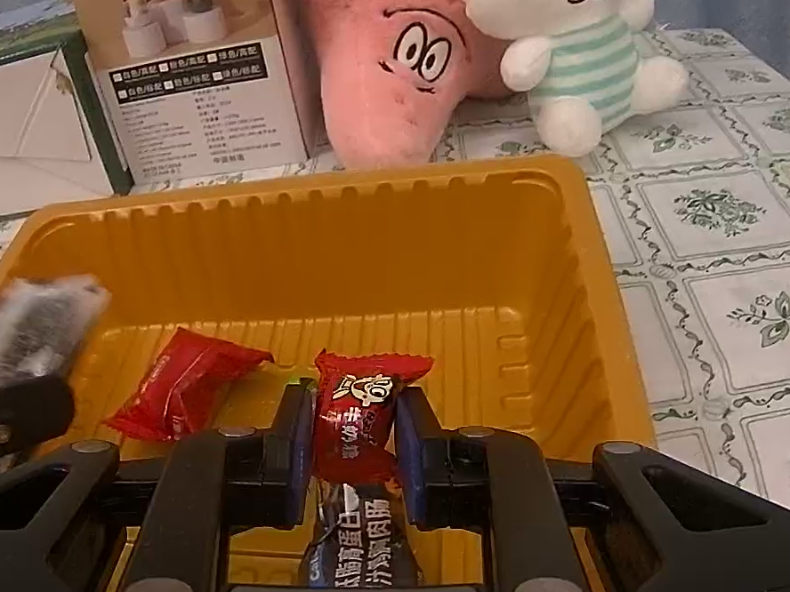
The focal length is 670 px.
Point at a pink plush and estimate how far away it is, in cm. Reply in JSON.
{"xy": [400, 52], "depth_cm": 40.2}
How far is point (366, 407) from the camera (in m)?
0.14
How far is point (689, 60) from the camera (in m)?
0.48
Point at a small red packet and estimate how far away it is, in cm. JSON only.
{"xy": [173, 401], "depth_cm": 25.2}
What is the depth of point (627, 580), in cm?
6.9
